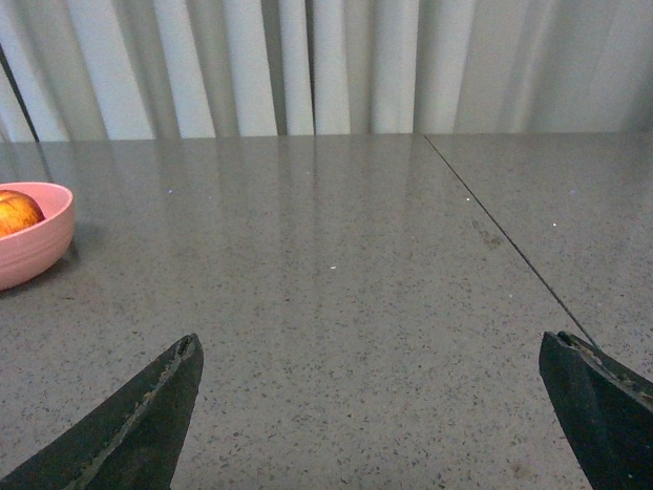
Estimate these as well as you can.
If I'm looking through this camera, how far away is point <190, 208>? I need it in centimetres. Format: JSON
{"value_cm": 47.1}
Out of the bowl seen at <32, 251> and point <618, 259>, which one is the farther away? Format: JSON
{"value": "point <618, 259>"}
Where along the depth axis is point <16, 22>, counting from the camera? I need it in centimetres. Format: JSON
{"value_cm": 61.6}
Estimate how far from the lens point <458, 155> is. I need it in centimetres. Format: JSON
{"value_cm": 62.5}
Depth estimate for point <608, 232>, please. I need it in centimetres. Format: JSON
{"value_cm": 41.2}
